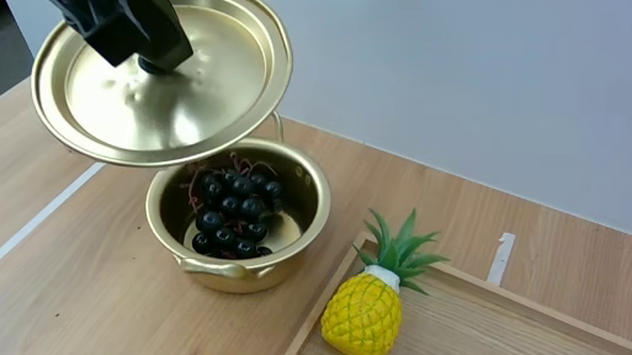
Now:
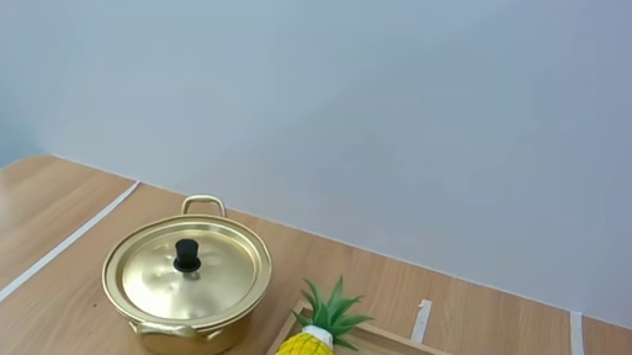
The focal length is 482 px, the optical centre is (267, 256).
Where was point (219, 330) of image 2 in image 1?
[271, 267]
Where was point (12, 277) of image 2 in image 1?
[55, 194]
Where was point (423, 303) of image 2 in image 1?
[504, 237]
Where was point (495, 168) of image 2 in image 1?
[626, 75]
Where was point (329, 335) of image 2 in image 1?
[396, 278]
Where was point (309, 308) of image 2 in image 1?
[373, 241]
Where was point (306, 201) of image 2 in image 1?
[374, 111]
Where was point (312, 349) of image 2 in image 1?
[376, 294]
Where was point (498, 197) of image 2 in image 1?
[620, 114]
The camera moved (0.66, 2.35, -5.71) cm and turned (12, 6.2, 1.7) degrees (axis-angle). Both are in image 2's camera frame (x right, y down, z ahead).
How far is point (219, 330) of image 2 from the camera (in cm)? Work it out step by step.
Match in image 1: (271, 267)
Lens distortion: small
With the camera's turn undone = (271, 267) rotated by (-12, -6.2, -1.7) degrees = (220, 371)
Parallax in y = 371 - 330 = 41 px
Pixels from centre = 371 - 256 = 115 px
Depth = (focal length * move down - pixels from centre * move ahead) / parallax = (482 * 2.35 - 115 * (-5.71)) / 41 = (1132.7 - (-656.65)) / 41 = 1789.35 / 41 = 43.6 cm
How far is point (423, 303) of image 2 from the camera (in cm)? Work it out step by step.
Match in image 1: (504, 237)
Lens distortion: small
With the camera's turn undone = (504, 237) rotated by (-12, -6.2, -1.7) degrees = (445, 331)
Parallax in y = 331 - 303 = 28 px
Pixels from centre = 331 - 256 = 75 px
Depth = (focal length * move down - pixels from centre * move ahead) / parallax = (482 * 2.35 - 75 * (-5.71)) / 28 = (1132.7 - (-428.25)) / 28 = 1560.95 / 28 = 55.7 cm
